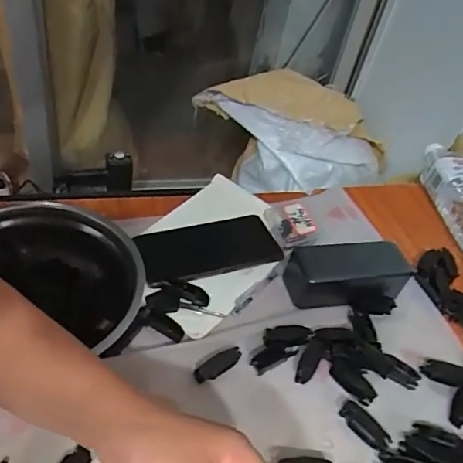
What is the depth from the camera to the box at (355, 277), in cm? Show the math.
Edges: (282, 279), (413, 269)
True span across the line of sight ≈ 14.8 cm
Span in the image = sqrt((413 - 282)^2 + (279 - 269)^2) = 131 px
Focal length ≈ 460 px
Depth = focal length * true span / span in the image = 460 * 14.8 / 131 = 52.0 cm
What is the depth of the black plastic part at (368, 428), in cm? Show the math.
Edges: (342, 404), (388, 447)
True span across the line of sight ≈ 5.7 cm
Span in the image = sqrt((388 - 342)^2 + (447 - 404)^2) = 63 px
Depth = focal length * true span / span in the image = 460 * 5.7 / 63 = 41.6 cm
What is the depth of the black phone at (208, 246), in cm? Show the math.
Edges: (143, 263), (276, 241)
True span across the line of sight ≈ 15.7 cm
Span in the image = sqrt((276 - 143)^2 + (263 - 241)^2) = 135 px
Depth = focal length * true span / span in the image = 460 * 15.7 / 135 = 53.5 cm
